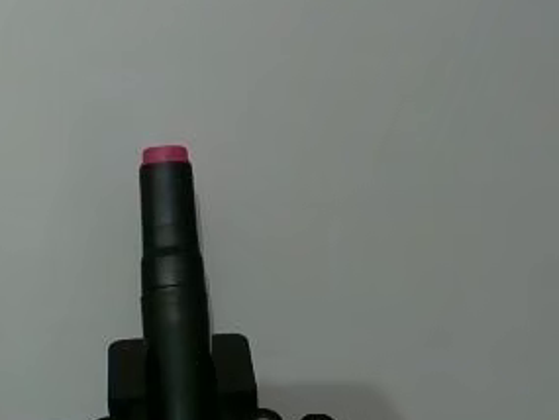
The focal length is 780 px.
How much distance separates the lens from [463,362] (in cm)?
22.1

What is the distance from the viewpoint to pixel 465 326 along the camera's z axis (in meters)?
0.225

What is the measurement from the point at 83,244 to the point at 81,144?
1.22 inches

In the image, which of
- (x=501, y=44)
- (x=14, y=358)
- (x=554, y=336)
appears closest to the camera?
(x=14, y=358)

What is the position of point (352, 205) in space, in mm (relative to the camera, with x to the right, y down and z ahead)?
(20, -2, 232)

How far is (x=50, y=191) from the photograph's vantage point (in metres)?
0.219

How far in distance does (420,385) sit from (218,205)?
73mm

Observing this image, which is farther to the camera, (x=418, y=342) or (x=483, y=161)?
(x=483, y=161)

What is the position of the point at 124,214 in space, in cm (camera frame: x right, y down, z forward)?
(-4.5, 0.1, 22.0)

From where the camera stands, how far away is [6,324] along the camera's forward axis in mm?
206

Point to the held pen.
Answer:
(167, 250)

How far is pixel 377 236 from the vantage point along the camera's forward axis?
23.0 centimetres

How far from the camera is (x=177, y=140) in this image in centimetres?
23.0

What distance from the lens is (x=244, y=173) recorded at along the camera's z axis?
23.0cm

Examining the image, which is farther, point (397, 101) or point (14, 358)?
point (397, 101)

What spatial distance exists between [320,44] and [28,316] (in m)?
0.123

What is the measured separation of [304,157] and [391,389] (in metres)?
0.069

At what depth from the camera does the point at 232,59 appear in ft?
0.795
